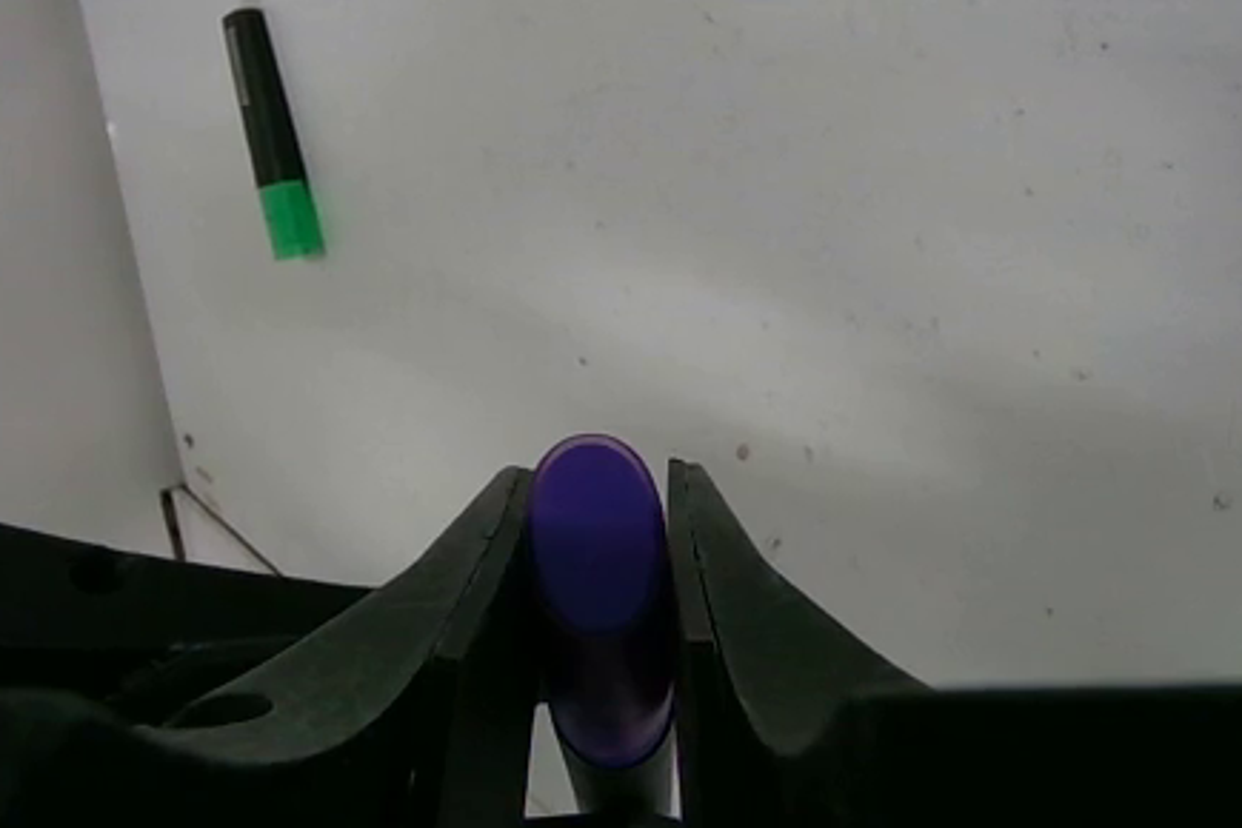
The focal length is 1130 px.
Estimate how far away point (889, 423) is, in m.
0.266
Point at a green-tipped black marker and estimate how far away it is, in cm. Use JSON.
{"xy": [289, 212], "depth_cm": 46.7}
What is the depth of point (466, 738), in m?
0.078
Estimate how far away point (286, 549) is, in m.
0.637
